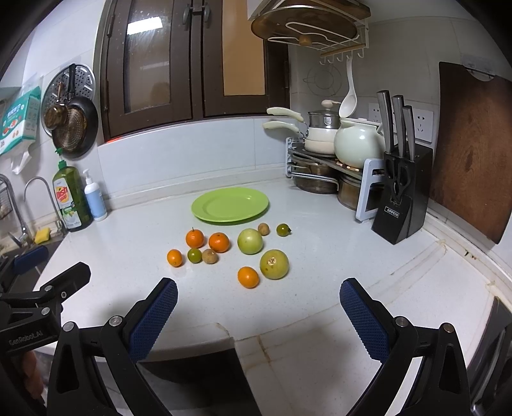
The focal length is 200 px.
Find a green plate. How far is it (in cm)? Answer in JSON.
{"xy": [226, 204], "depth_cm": 57.3}
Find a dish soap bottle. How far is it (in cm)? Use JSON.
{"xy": [93, 192], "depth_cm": 47.4}
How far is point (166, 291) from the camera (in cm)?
9.3
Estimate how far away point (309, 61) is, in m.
0.552
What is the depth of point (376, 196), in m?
0.451
